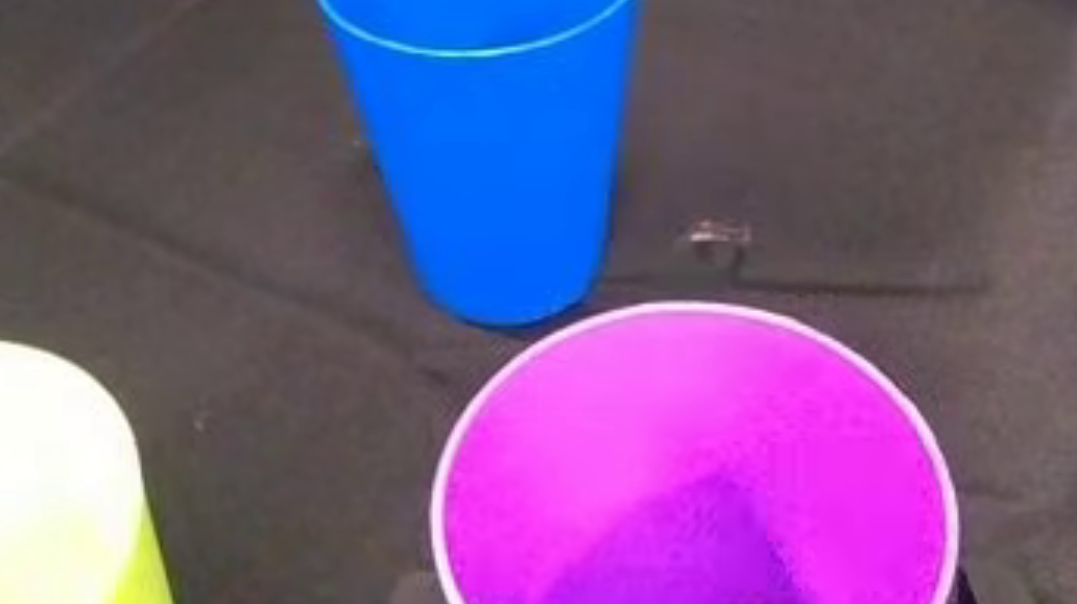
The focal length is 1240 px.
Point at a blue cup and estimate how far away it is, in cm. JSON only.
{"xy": [480, 1], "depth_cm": 27.9}
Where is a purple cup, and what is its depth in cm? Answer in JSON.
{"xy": [696, 505], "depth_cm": 18.4}
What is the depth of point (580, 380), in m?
0.172
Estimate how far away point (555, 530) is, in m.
0.180
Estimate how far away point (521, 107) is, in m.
0.229
